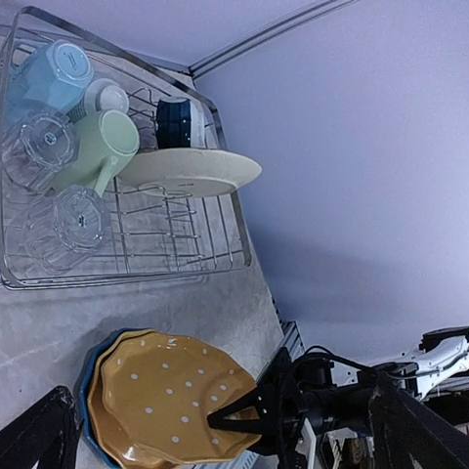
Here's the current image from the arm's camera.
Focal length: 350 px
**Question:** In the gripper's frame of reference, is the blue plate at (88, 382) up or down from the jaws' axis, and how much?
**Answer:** 8.3 in down.

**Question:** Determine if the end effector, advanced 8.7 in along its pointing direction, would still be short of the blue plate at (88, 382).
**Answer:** Nope.

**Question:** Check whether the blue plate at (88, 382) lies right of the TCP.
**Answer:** Nope.

